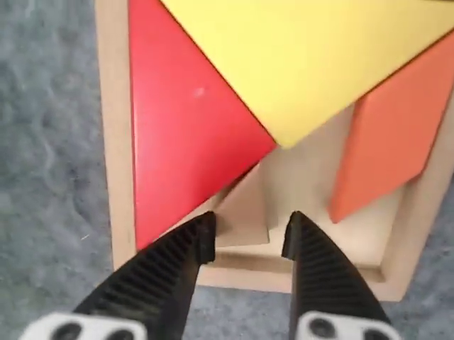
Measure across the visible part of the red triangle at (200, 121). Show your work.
True span ~ 4.1 cm
Endpoints: (132, 124), (256, 120)
Span in the image = sqrt((256 - 132)**2 + (124 - 120)**2) = 124 px
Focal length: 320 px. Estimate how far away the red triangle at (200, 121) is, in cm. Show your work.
Distance = focal length * true span / span in the image = 320 * 4.1 / 124 = 10.6 cm
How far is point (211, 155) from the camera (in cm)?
11.0
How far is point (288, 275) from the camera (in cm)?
13.2
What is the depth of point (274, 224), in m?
0.128
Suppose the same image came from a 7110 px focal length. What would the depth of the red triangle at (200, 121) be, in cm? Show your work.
Distance = focal length * true span / span in the image = 7110 * 4.1 / 124 = 235.1 cm
